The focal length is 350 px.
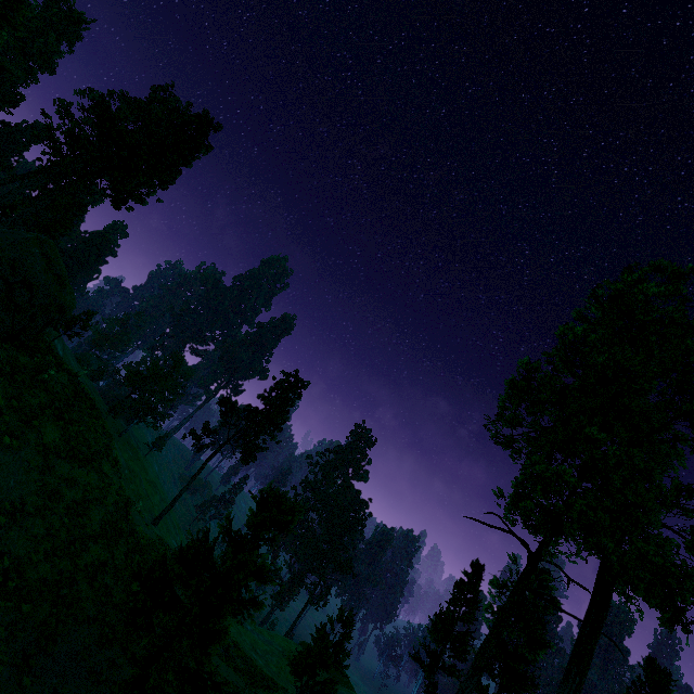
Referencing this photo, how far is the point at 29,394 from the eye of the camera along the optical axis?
12945mm

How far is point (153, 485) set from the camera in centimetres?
5038

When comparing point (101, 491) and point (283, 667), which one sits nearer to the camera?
point (101, 491)

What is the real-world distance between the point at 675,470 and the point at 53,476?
3250 centimetres

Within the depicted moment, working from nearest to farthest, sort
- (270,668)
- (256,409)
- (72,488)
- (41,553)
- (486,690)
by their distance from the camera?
(41,553), (72,488), (486,690), (270,668), (256,409)

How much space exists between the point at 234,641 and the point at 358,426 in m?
52.6

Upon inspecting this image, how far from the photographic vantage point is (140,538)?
65.5 ft

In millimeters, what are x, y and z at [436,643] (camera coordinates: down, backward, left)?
(31169, -36469, -9402)

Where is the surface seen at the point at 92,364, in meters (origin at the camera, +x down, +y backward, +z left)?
(3.60, -69.75, 51.11)

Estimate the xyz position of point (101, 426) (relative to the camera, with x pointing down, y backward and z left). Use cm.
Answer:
(387, -1684, 1192)

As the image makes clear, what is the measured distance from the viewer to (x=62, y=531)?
41.5 feet

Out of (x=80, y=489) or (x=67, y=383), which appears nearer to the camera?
(x=80, y=489)

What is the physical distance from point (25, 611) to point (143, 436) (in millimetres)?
79637

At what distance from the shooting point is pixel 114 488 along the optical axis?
54.3 feet

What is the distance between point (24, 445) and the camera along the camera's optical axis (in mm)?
11727

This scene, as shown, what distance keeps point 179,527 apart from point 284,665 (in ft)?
107

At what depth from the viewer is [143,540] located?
2047 cm

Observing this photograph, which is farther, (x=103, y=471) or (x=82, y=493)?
(x=103, y=471)

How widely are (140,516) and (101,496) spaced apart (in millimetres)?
18926

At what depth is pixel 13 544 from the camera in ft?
34.9

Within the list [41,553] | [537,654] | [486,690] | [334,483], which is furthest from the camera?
[334,483]

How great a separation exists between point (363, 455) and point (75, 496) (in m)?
65.8

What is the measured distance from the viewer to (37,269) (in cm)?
1206
